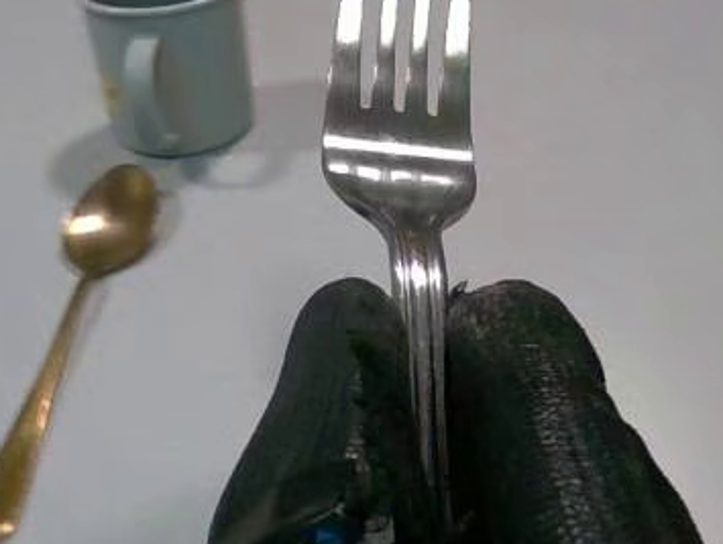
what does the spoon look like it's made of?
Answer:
It looks like gold-coloured metal.
Estimate the distance from the camera to the silver fork at (400,164). Report lengths in cm. Roughly is fine.
Answer:
12
Is the surface at (426,155) less than 30 cm from the camera? Return a boolean.
Answer:
True
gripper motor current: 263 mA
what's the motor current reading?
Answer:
The gripper motor current reads 263 mA.
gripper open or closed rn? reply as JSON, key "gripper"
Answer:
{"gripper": "closed"}
The surface at (11,347) is how far from the silver fork at (400,164)? Report lengths in cm. Roughly is fine.
Answer:
23
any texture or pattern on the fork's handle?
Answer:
lengthwise grooves
